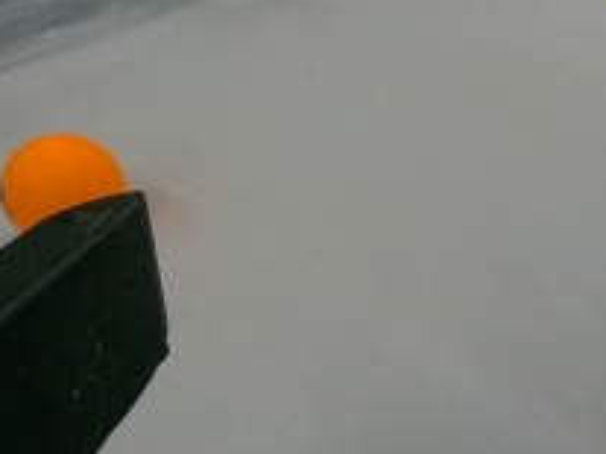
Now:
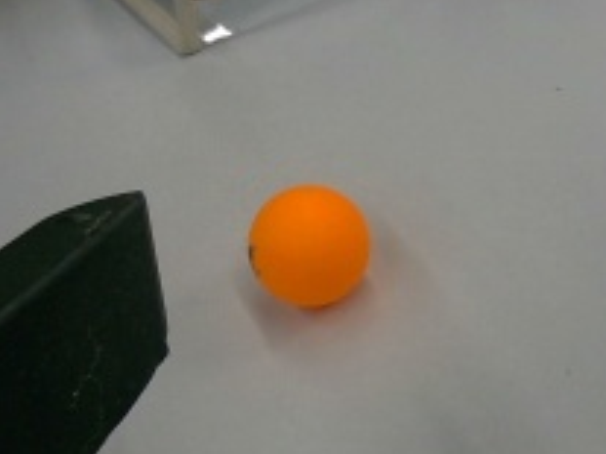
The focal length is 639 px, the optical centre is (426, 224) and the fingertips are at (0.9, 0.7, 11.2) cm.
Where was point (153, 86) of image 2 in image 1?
out of view
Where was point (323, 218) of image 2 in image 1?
[70, 153]
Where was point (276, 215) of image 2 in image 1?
[23, 160]
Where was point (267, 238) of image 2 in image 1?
[15, 179]
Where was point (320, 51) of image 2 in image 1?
[87, 70]
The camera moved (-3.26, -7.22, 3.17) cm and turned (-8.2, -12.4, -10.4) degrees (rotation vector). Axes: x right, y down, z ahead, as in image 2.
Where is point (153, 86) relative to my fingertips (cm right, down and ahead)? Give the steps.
Match in image 1: out of view, so can't triangulate
Depth: about 32.1 cm
Right of the camera = (x - centre x) * depth / focal length = (153 - 426) * 32.1 / 639 = -13.7 cm
Down from the camera = (y - centre y) * depth / focal length = (86 - 224) * 32.1 / 639 = -6.9 cm
Offset = (right, down, depth) - fingertips = (-13.7, -6.9, 32.1) - (0.9, 0.7, 11.2) = (-14.6, -7.6, 20.9) cm
Between the fingers? no
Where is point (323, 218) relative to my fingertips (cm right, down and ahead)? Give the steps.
Match in image 1: (70, 153)
Lens distortion: small
Without the rotation = (70, 153) rotated by (8.2, 12.4, 10.4) degrees = (250, 21)
Parallax in y = 21 - 218 = -197 px
Pixels from centre = 21 - 224 = -203 px
Depth = (focal length * move down - pixels from centre * move ahead) / parallax = (639 * (-7.22) - (-203) * 3.17) / (-197) = (-4613.58 - (-643.51)) / (-197) = -3970.07 / (-197) = 20.2 cm
Right of the camera = (x - centre x) * depth / focal length = (323 - 426) * 20.2 / 639 = -3.3 cm
Down from the camera = (y - centre y) * depth / focal length = (218 - 224) * 20.2 / 639 = -0.2 cm
Offset = (right, down, depth) - fingertips = (-3.3, -0.2, 20.2) - (0.9, 0.7, 11.2) = (-4.2, -0.9, 9.0) cm
Between the fingers? no
